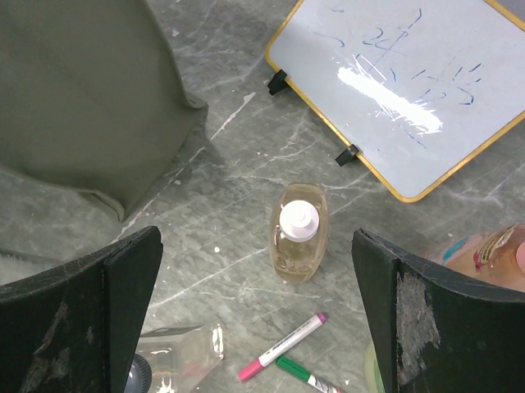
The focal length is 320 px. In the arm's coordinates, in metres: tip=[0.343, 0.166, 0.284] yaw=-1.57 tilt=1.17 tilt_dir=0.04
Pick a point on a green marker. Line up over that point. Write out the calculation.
Green marker: pixel (283, 362)
Where the gripper would land: (278, 256)
Gap right in the picture: about -0.003 m
Gap up in the picture: about -0.109 m
Picture right, in the arm's axes = (cos(yaw), sin(yaw)) = (cos(-1.57), sin(-1.57)) = (0.001, -1.000)
Picture up, in the arm's axes = (-sin(yaw), cos(yaw)) = (1.000, 0.001)
Move = gap right * picture right + gap up * picture up = -0.003 * (0.001, -1.000) + (-0.109) * (1.000, 0.001) = (-0.109, 0.003) m
New position = tip + move = (0.343, 0.166) + (-0.109, 0.003) = (0.234, 0.169) m
Distance to move = sqrt((-0.109)^2 + 0.003^2) = 0.109 m
Lined up to begin with (within 0.02 m)? 0.109 >= 0.02, so no
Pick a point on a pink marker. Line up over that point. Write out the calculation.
Pink marker: pixel (317, 319)
Where the gripper would land: (278, 256)
Gap right in the picture: about 0.039 m
Gap up in the picture: about -0.062 m
Picture right, in the arm's axes = (cos(yaw), sin(yaw)) = (cos(-1.57), sin(-1.57)) = (0.001, -1.000)
Picture up, in the arm's axes = (-sin(yaw), cos(yaw)) = (1.000, 0.001)
Move = gap right * picture right + gap up * picture up = 0.039 * (0.001, -1.000) + (-0.062) * (1.000, 0.001) = (-0.062, -0.039) m
New position = tip + move = (0.343, 0.166) + (-0.062, -0.039) = (0.281, 0.127) m
Distance to move = sqrt((-0.062)^2 + (-0.039)^2) = 0.073 m
Lined up to begin with (within 0.02 m)? 0.073 >= 0.02, so no
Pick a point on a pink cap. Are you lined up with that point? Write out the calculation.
Pink cap: pixel (254, 368)
Where the gripper would land: (278, 256)
Gap right in the picture: about -0.036 m
Gap up in the picture: about -0.116 m
Picture right, in the arm's axes = (cos(yaw), sin(yaw)) = (cos(-1.57), sin(-1.57)) = (0.001, -1.000)
Picture up, in the arm's axes = (-sin(yaw), cos(yaw)) = (1.000, 0.001)
Move = gap right * picture right + gap up * picture up = -0.036 * (0.001, -1.000) + (-0.116) * (1.000, 0.001) = (-0.116, 0.036) m
New position = tip + move = (0.343, 0.166) + (-0.116, 0.036) = (0.227, 0.202) m
Distance to move = sqrt((-0.116)^2 + 0.036^2) = 0.121 m
Lined up (within 0.02 m)? 0.121 >= 0.02, so no
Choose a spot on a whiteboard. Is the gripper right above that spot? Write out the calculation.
Whiteboard: pixel (416, 81)
Where the gripper would land: (278, 256)
Gap right in the picture: about 0.159 m
Gap up in the picture: about 0.208 m
Picture right, in the arm's axes = (cos(yaw), sin(yaw)) = (cos(-1.57), sin(-1.57)) = (0.001, -1.000)
Picture up, in the arm's axes = (-sin(yaw), cos(yaw)) = (1.000, 0.001)
Move = gap right * picture right + gap up * picture up = 0.159 * (0.001, -1.000) + 0.208 * (1.000, 0.001) = (0.208, -0.159) m
New position = tip + move = (0.343, 0.166) + (0.208, -0.159) = (0.551, 0.007) m
Distance to move = sqrt(0.208^2 + (-0.159)^2) = 0.262 m
Lined up (within 0.02 m)? 0.262 >= 0.02, so no
